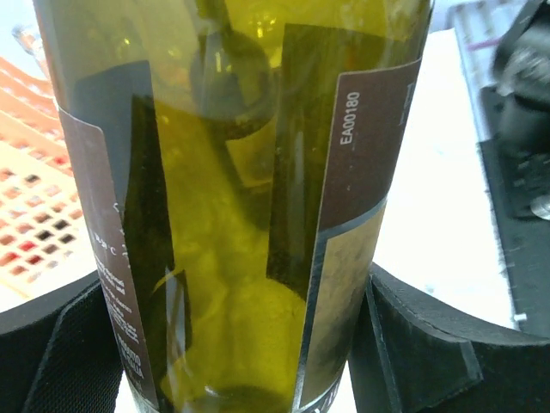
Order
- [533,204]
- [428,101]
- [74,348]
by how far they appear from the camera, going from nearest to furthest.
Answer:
[74,348] → [533,204] → [428,101]

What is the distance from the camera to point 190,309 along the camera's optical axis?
76 mm

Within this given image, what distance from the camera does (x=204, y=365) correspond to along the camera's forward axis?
8.2 cm

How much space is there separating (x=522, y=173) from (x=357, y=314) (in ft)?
1.21

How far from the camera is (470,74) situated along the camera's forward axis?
502mm

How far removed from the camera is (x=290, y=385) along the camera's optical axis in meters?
0.09

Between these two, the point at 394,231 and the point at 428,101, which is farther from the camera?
the point at 428,101

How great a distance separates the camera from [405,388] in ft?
0.28

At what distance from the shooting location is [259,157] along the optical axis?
0.06 meters

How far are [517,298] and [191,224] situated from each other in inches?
13.45

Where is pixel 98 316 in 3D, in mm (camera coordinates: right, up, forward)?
(-49, -31, 101)

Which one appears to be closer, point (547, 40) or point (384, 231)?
point (547, 40)

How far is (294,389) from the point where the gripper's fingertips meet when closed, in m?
0.07

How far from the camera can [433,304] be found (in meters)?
0.09

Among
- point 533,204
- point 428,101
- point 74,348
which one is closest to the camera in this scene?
point 74,348

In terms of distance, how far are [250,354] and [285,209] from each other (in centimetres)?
3.6

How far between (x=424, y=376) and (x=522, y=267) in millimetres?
320

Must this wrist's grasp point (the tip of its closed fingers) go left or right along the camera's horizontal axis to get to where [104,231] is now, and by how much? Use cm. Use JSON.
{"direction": "left", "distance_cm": 1.9}

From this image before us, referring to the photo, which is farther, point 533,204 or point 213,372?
point 533,204

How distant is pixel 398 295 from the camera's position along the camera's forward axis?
0.318 ft

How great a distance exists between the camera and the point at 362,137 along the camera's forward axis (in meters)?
0.06

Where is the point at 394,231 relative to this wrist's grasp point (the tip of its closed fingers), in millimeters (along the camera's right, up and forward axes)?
(135, -5, 236)

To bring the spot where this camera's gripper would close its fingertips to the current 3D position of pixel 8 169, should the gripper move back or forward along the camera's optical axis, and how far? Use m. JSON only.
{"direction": "forward", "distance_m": 0.186}

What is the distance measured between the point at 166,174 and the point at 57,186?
0.37 meters

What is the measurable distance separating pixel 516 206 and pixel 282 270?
0.38 metres

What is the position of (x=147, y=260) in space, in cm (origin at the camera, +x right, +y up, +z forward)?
(-2.5, -1.0, 7.1)

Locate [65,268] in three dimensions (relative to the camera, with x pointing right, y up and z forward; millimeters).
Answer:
(-250, -74, 430)
